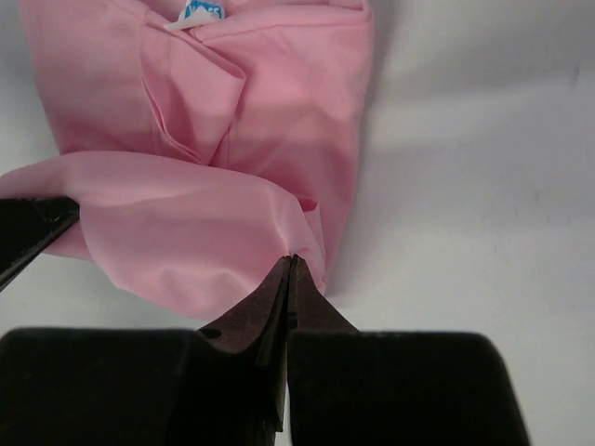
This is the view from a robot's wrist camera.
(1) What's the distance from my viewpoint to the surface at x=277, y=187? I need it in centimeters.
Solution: About 19.8 cm
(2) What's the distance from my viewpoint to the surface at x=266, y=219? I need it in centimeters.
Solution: About 19.6 cm
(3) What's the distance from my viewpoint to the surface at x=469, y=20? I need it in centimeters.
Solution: About 17.5 cm
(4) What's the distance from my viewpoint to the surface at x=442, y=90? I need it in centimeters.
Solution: About 19.4 cm
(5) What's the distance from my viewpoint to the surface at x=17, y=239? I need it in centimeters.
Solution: About 19.9 cm
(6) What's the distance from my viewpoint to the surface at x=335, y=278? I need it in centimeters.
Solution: About 27.8 cm
